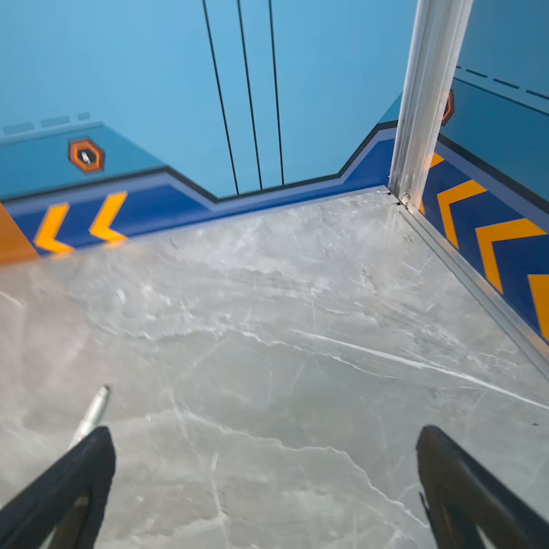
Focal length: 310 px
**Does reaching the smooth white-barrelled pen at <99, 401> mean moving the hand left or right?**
Left, judging by the image.

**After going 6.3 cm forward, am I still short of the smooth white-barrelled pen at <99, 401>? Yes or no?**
Yes

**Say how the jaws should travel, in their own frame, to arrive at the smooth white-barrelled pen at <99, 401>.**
Go 15.3 cm to the left, 13.9 cm down and 13.7 cm forward.

